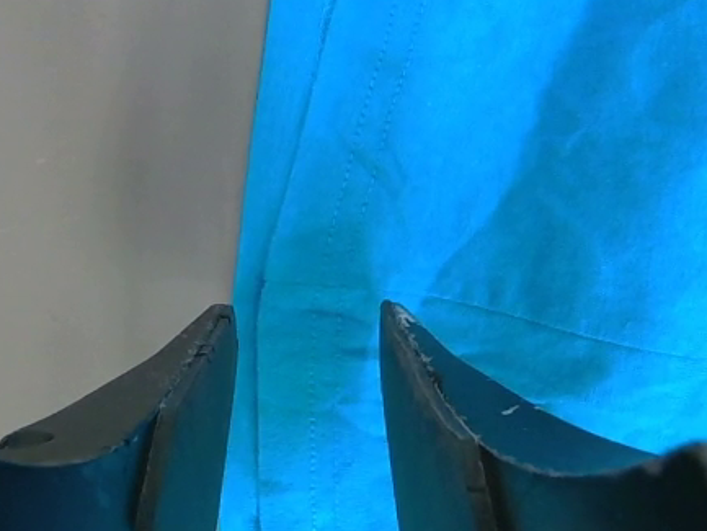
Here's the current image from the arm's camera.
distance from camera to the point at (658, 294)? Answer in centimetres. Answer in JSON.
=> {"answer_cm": 14.5}
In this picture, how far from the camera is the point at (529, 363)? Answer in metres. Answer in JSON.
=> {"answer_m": 0.154}
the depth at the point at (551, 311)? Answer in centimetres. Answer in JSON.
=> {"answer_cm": 15.2}
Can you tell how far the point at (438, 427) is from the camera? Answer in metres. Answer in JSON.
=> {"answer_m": 0.082}
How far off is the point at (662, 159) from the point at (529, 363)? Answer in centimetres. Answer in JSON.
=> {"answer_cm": 5.4}
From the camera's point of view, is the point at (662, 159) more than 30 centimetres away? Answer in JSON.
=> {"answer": false}
